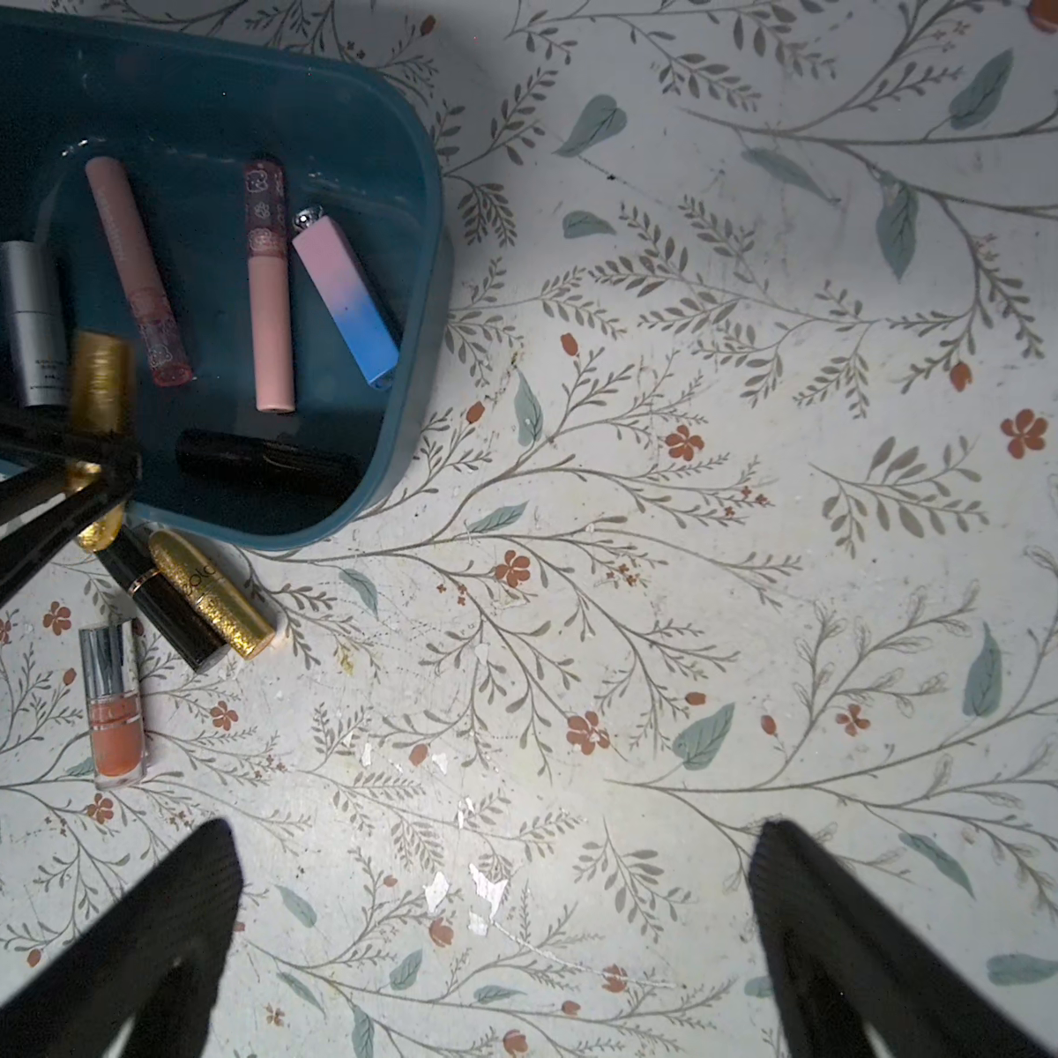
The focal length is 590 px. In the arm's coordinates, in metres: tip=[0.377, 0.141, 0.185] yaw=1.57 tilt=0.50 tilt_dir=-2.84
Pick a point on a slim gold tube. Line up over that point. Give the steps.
Slim gold tube: pixel (222, 604)
Going straight down, the gripper lands at: (571, 645)
Offset right in the picture ≈ -0.161 m
Offset up in the picture ≈ 0.015 m
Picture right, in the arm's axes = (cos(yaw), sin(yaw)) = (cos(1.57), sin(1.57)) = (0.001, 1.000)
Picture up, in the arm's axes = (-sin(yaw), cos(yaw)) = (-1.000, 0.001)
Move = offset right * picture right + offset up * picture up = -0.161 * (0.001, 1.000) + 0.015 * (-1.000, 0.001) = (-0.015, -0.161) m
Target = tip + move = (0.377, 0.141) + (-0.015, -0.161) = (0.362, -0.020) m
Length of the move = sqrt((-0.015)^2 + (-0.161)^2) = 0.162 m
Lined up before moving (within 0.02 m)? 0.162 >= 0.02, so no
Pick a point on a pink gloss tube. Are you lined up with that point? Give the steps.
Pink gloss tube: pixel (128, 240)
Going straight down, the gripper lands at: (571, 645)
Offset right in the picture ≈ -0.201 m
Offset up in the picture ≈ 0.171 m
Picture right, in the arm's axes = (cos(yaw), sin(yaw)) = (cos(1.57), sin(1.57)) = (0.001, 1.000)
Picture up, in the arm's axes = (-sin(yaw), cos(yaw)) = (-1.000, 0.001)
Move = offset right * picture right + offset up * picture up = -0.201 * (0.001, 1.000) + 0.171 * (-1.000, 0.001) = (-0.171, -0.201) m
Target = tip + move = (0.377, 0.141) + (-0.171, -0.201) = (0.206, -0.060) m
Length of the move = sqrt((-0.171)^2 + (-0.201)^2) = 0.264 m
Lined up (within 0.02 m)? 0.264 >= 0.02, so no
